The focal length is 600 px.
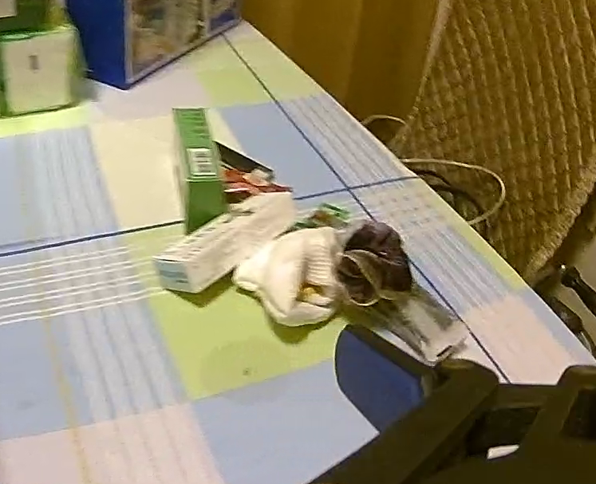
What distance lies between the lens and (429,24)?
1.136 meters

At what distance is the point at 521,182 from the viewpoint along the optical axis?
0.956 m

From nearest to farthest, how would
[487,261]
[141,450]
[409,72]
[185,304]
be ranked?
1. [141,450]
2. [185,304]
3. [487,261]
4. [409,72]

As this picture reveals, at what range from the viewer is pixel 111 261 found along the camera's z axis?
45.4 centimetres

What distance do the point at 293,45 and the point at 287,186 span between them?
52.7cm

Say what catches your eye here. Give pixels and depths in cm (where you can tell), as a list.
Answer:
- checked table [49,190]: 50.3 cm
- dark hair tie [377,260]
- green box [198,168]: 46.8 cm
- long white box [220,248]: 43.9 cm
- white sock [292,274]: 40.4 cm

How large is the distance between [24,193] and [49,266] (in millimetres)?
102

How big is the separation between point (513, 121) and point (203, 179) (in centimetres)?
67.9

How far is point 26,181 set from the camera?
0.505m

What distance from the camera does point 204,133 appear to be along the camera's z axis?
509mm

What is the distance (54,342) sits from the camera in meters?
0.383

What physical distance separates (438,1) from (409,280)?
0.874 meters

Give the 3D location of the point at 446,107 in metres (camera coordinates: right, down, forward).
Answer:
(0.285, -0.241, 1.072)

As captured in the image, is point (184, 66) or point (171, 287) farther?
point (184, 66)

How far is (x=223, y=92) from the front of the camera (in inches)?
27.09

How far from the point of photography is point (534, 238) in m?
0.943

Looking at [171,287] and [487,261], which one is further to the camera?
[487,261]

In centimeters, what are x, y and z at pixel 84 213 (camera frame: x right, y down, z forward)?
(-18.3, -2.4, 48.9)
